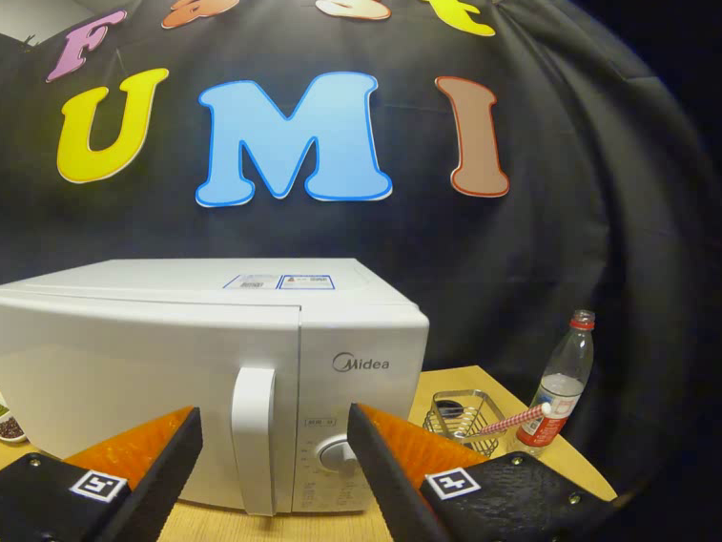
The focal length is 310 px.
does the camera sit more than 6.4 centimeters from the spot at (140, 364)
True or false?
true
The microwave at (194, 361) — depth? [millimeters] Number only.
139
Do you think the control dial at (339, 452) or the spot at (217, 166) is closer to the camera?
control dial at (339, 452)
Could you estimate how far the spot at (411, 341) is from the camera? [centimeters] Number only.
16.1
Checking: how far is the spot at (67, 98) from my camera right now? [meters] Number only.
0.398
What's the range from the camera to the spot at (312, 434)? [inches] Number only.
6.3
